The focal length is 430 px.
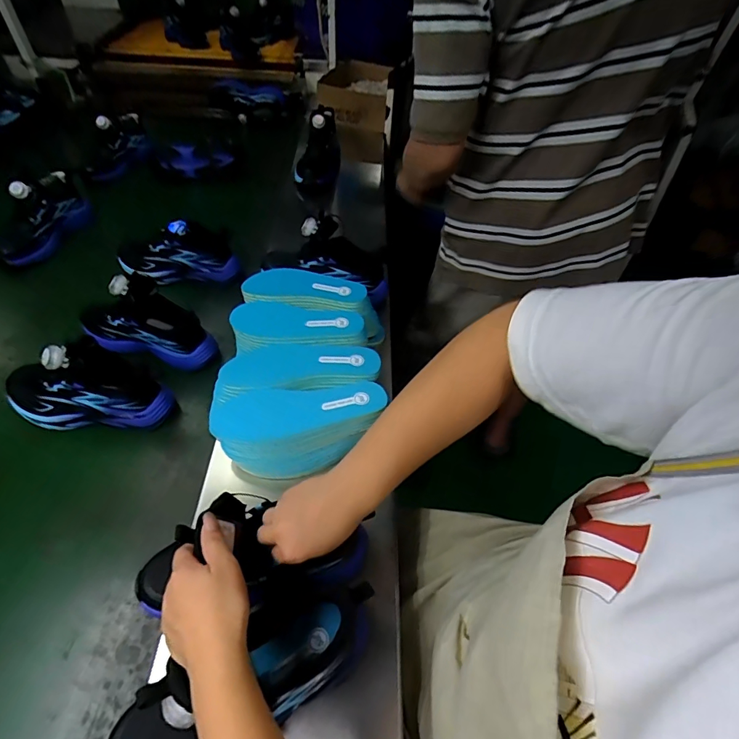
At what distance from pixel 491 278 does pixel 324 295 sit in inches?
15.21

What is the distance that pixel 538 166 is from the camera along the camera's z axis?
69.9 cm

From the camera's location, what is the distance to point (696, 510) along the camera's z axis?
0.593 ft

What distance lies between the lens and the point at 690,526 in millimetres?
180

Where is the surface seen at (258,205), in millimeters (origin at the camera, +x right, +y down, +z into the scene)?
(-273, -404, 1052)

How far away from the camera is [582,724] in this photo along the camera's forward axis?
7.57 inches

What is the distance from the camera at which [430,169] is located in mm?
701

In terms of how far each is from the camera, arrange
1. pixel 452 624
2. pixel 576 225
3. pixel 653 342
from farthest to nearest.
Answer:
pixel 576 225 → pixel 452 624 → pixel 653 342

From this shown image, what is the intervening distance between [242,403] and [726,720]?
19.24 inches

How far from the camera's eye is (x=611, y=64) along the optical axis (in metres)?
0.58

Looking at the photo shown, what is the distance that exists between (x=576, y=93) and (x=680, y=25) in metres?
0.15

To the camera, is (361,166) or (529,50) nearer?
(529,50)

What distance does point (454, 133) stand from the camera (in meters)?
0.62

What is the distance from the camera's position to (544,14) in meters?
0.53

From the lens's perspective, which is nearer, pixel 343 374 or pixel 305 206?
pixel 343 374

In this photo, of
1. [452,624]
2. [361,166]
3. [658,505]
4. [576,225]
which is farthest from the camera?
[361,166]

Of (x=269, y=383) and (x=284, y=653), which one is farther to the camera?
(x=269, y=383)

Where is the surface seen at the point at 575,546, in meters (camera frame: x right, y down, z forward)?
(0.109, 0.093, 0.226)

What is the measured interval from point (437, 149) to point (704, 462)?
599 millimetres

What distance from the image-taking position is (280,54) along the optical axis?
1376 mm

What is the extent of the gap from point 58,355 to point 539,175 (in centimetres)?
75.1

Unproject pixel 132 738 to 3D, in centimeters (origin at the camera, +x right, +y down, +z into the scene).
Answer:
(-18.8, 29.2, 33.9)

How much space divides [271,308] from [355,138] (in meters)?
0.79
